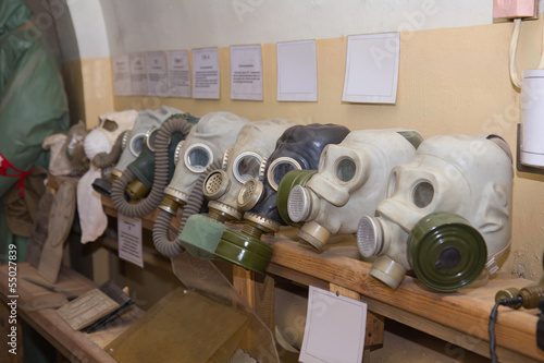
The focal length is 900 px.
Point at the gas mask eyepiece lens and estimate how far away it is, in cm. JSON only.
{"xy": [281, 170], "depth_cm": 170.5}
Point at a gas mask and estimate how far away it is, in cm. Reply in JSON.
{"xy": [443, 214], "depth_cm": 140.1}
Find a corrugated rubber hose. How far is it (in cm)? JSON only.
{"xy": [158, 172], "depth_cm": 201.8}
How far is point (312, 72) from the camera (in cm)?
208.6
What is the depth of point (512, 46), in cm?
163.0
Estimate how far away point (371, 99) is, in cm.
193.0
